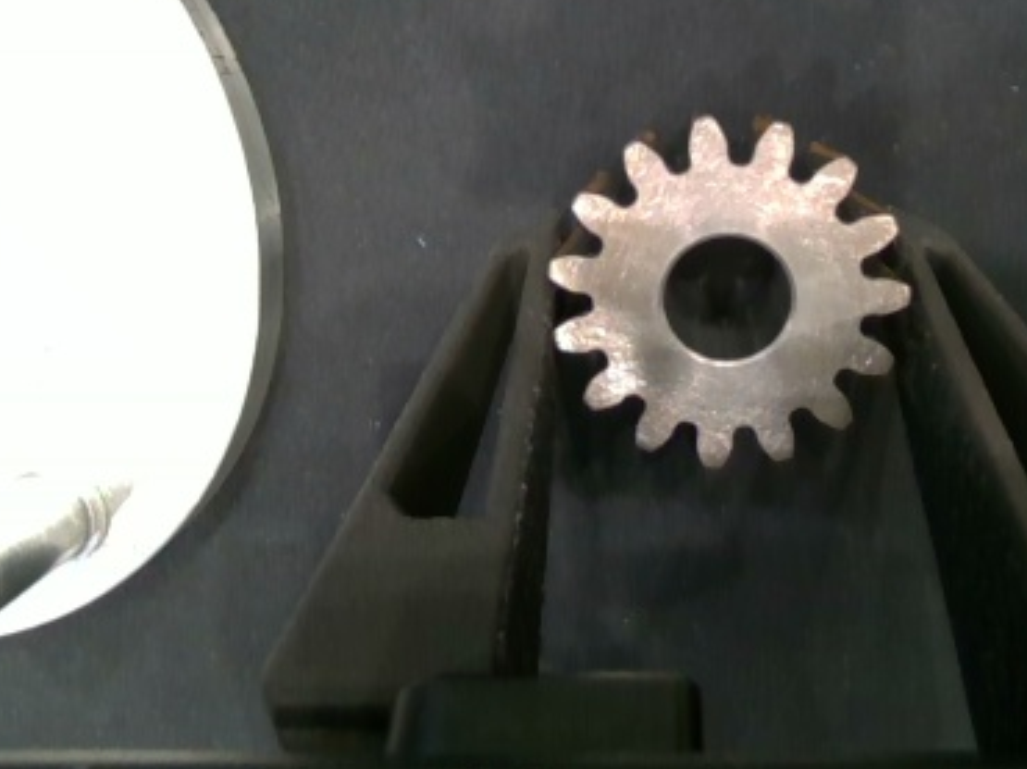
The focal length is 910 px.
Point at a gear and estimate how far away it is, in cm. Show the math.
Pixel: (723, 201)
Opposite edges: (716, 122), (742, 429)
Size in the image = √((742 - 716)² + (429 - 122)²) = 308 px
Real size ≈ 3.7 cm
Distance from the camera = focal length · real size / size in the image = 910 · 3.7 / 308 = 10.9 cm
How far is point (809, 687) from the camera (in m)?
0.143
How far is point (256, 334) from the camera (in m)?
0.132
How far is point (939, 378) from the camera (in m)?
0.096
